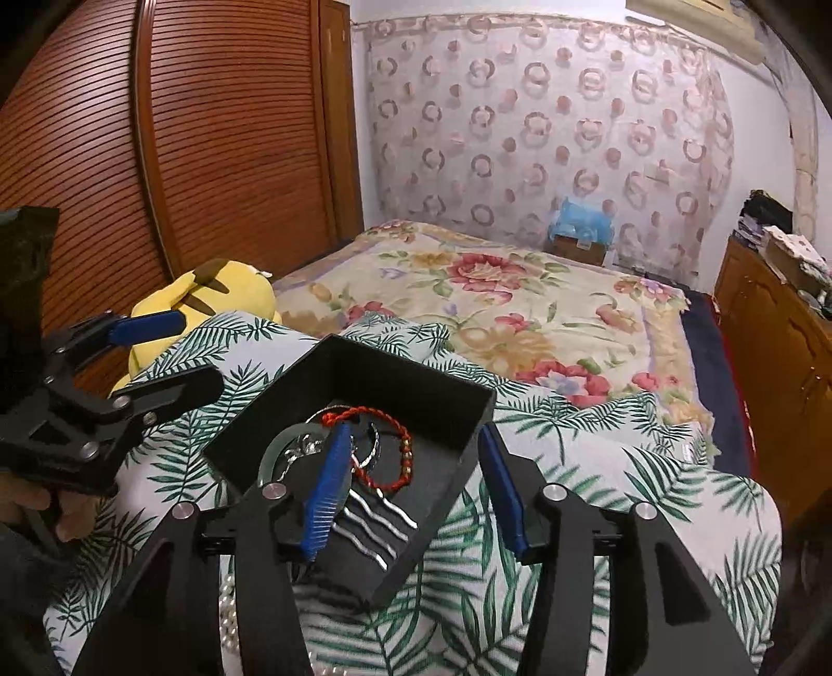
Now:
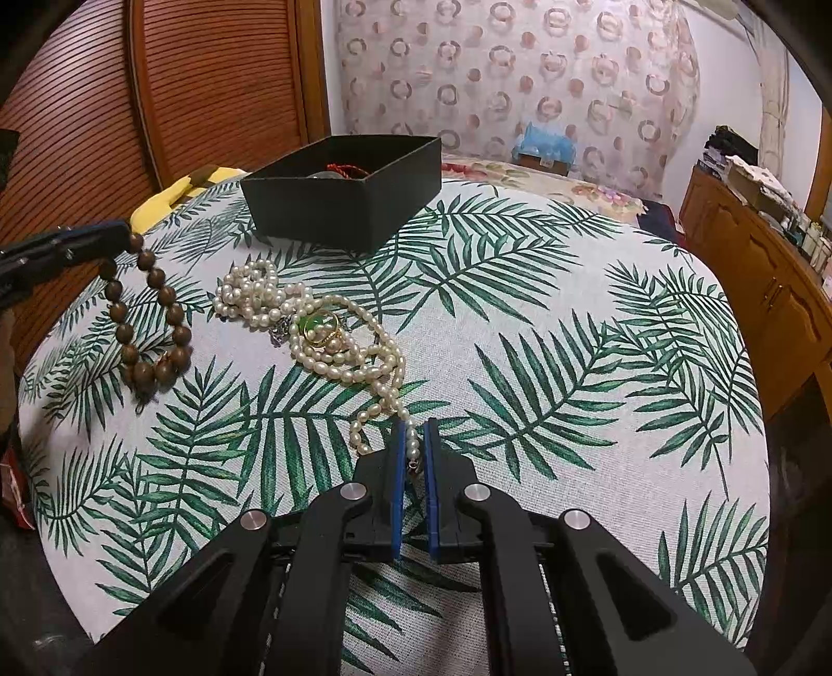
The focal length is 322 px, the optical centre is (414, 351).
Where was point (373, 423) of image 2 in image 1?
out of view
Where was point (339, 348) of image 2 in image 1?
out of view
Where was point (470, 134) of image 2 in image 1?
[505, 209]
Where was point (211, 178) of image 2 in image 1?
[219, 276]
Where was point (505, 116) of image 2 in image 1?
[541, 190]
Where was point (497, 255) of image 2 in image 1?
hidden
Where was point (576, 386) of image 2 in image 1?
out of view
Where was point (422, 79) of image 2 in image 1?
[455, 148]
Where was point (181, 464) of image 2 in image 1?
out of view
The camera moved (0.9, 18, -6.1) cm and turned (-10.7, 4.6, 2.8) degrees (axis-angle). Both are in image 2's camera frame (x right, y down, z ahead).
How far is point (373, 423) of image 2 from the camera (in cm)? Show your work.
Match in image 1: out of view, so can't triangulate
Estimated depth ≈ 13.5 cm
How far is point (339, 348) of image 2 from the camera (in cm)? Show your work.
Match in image 1: out of view, so can't triangulate
Estimated depth ≈ 16.0 cm
